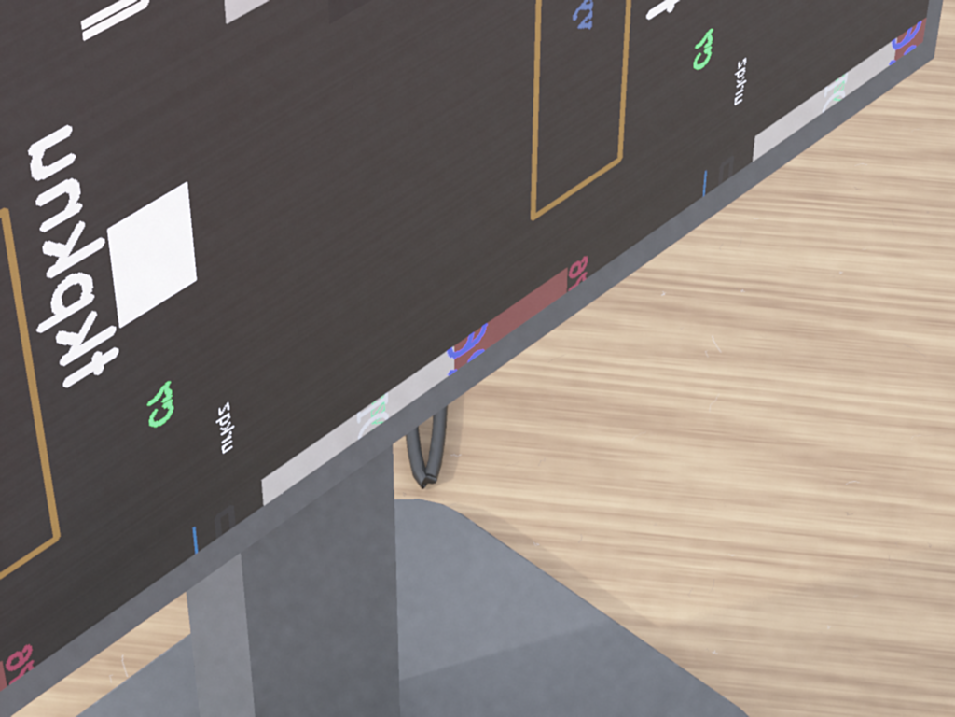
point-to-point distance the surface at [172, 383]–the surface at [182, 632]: 10 in
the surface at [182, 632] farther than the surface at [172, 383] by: 9 in
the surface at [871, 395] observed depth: 34 in
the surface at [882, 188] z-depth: 38 in
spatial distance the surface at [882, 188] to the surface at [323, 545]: 15 in
